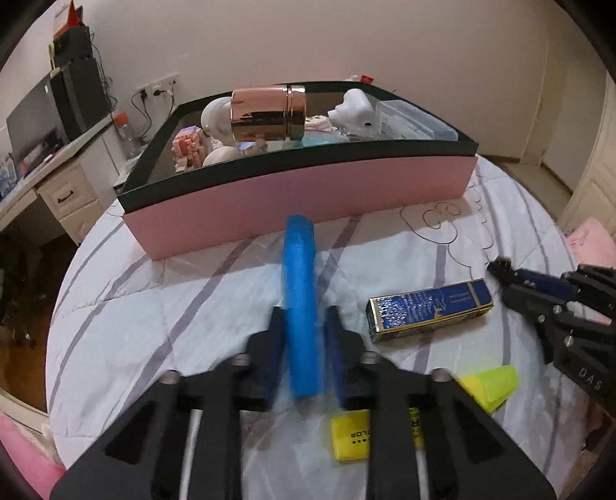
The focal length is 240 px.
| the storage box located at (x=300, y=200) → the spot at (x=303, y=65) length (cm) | 125 |
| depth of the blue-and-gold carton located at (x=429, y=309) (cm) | 11 |
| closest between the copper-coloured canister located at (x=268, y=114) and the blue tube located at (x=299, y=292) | blue tube |
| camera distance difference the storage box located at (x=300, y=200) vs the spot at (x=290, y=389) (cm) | 5 |
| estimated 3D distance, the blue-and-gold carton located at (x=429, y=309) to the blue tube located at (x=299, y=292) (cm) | 7 |
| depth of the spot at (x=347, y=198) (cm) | 15 |
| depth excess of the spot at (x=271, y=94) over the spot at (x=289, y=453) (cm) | 6 |
